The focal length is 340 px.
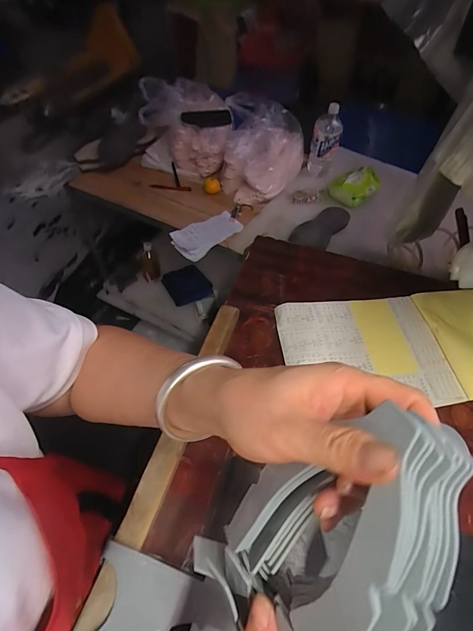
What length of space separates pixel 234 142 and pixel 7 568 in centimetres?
104.3

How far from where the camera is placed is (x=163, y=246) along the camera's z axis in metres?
1.276

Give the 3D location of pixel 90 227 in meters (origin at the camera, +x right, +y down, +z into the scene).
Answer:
(-0.595, -0.359, 1.403)

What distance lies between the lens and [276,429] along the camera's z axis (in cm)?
16.7

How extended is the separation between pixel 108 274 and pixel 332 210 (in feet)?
2.944

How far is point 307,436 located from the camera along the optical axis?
15.9cm

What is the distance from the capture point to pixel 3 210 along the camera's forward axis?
1.360 metres

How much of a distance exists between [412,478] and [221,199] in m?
1.084

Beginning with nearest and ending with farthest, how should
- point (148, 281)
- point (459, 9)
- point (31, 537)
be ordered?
1. point (31, 537)
2. point (459, 9)
3. point (148, 281)

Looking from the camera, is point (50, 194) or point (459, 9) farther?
point (50, 194)

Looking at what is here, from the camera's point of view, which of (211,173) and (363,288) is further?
(211,173)

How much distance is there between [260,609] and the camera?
194 mm

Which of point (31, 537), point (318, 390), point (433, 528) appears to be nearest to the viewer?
point (433, 528)

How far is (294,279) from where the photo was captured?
641 mm

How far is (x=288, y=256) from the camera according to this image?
678 mm

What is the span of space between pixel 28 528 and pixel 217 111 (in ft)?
3.900

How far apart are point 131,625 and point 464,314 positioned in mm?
614

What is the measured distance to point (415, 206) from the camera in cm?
62.6

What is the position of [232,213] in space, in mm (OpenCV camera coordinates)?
(-11, -309, 1043)

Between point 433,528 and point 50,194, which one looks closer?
point 433,528

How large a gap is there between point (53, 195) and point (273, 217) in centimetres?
95.4

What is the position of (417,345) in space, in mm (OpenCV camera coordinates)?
(299, 50, 566)

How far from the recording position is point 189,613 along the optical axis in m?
0.337
